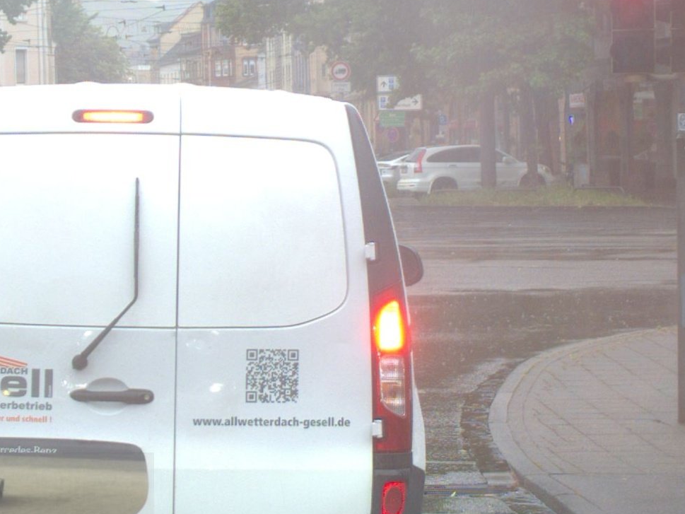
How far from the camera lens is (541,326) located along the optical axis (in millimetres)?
6959

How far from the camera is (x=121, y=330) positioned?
684 centimetres

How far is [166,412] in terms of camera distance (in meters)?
6.81

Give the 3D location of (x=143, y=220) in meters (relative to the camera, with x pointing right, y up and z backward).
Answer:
(-0.56, 0.10, -6.83)

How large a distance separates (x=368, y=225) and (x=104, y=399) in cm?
90

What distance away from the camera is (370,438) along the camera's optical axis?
6.88 m

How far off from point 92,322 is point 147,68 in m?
0.73

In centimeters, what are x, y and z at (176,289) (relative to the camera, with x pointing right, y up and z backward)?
(-47, -9, -684)

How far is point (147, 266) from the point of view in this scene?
6827mm

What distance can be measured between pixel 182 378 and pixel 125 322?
8.9 inches

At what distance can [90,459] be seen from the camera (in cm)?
683

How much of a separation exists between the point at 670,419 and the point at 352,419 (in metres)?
8.70

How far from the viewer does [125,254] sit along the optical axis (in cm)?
683

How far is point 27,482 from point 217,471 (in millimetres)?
537

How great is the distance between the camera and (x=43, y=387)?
682 centimetres

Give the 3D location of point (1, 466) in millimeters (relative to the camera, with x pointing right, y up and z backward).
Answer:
(-964, -589, -6831)

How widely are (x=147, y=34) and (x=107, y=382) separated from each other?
98 centimetres

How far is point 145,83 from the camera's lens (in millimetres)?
6839
